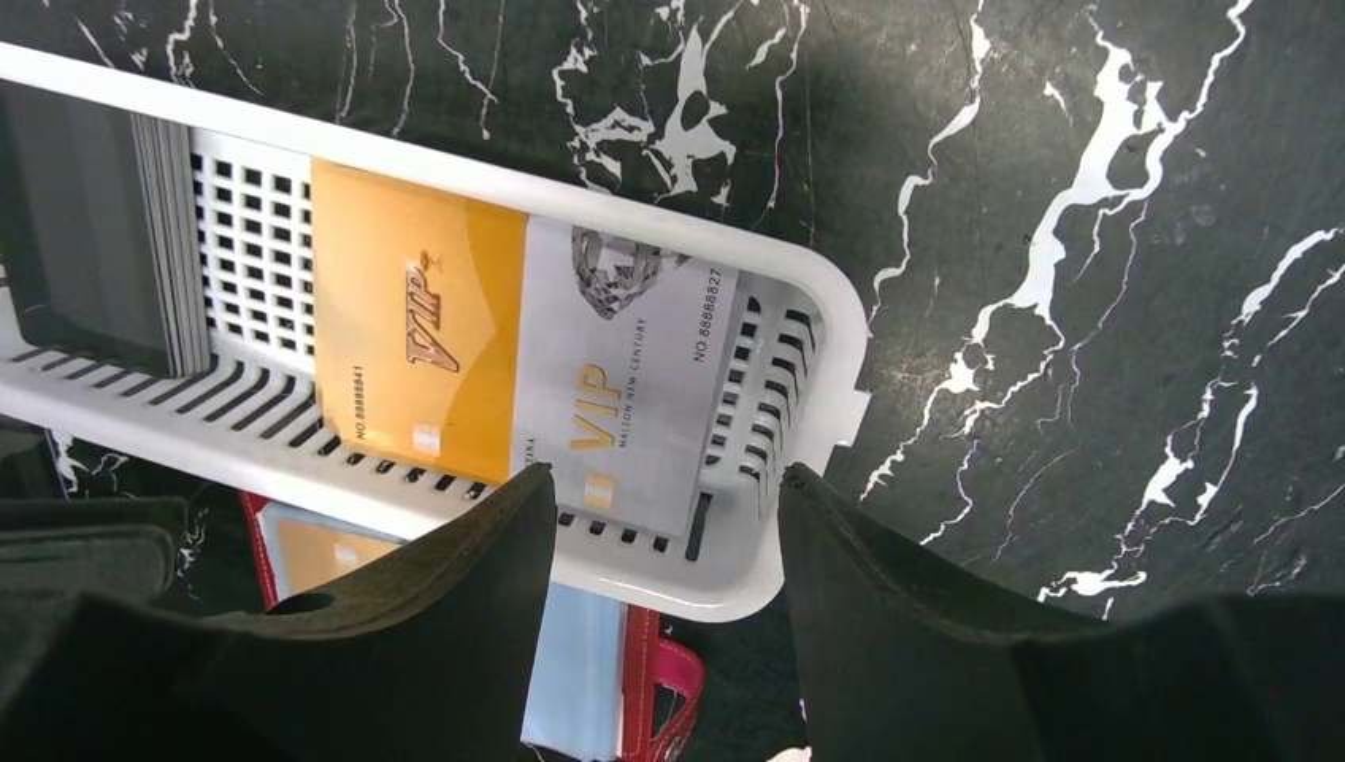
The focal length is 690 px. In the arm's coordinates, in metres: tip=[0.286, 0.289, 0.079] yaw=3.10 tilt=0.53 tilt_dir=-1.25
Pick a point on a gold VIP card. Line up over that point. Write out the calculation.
Gold VIP card: at (521, 332)
Going straight down, the gripper lands at: (693, 408)
Gap right in the image ≈ -0.047 m
Gap up in the image ≈ 0.018 m
Image right, in the arm's axes = (cos(yaw), sin(yaw)) = (cos(3.10), sin(3.10)) = (-0.999, 0.042)
Image up, in the arm's axes = (-sin(yaw), cos(yaw)) = (-0.042, -0.999)
Move = gap right × image right + gap up × image up = -0.047 × (-0.999, 0.042) + 0.018 × (-0.042, -0.999) = (0.046, -0.020) m
Target = tip + move = (0.286, 0.289) + (0.046, -0.020) = (0.332, 0.269) m
Distance to move = √(0.046² + (-0.020)²) = 0.050 m
Lined up to begin with (within 0.02 m)? 0.050 ≥ 0.02, so no
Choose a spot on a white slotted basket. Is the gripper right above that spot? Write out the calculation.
White slotted basket: at (226, 424)
Going straight down, the gripper lands at: (693, 408)
Gap right in the image ≈ -0.147 m
Gap up in the image ≈ -0.017 m
Image right, in the arm's axes = (cos(yaw), sin(yaw)) = (cos(3.10), sin(3.10)) = (-0.999, 0.042)
Image up, in the arm's axes = (-sin(yaw), cos(yaw)) = (-0.042, -0.999)
Move = gap right × image right + gap up × image up = -0.147 × (-0.999, 0.042) + (-0.017) × (-0.042, -0.999) = (0.148, 0.011) m
Target = tip + move = (0.286, 0.289) + (0.148, 0.011) = (0.434, 0.300) m
Distance to move = √(0.148² + 0.011²) = 0.148 m
Lined up (within 0.02 m)? 0.148 ≥ 0.02, so no
